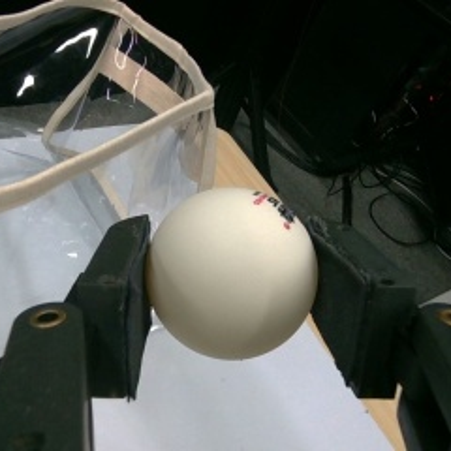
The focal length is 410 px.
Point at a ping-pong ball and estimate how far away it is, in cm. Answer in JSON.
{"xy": [232, 258], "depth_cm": 8.4}
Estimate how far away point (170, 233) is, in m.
0.091
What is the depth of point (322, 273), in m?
0.089
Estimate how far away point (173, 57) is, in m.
0.318
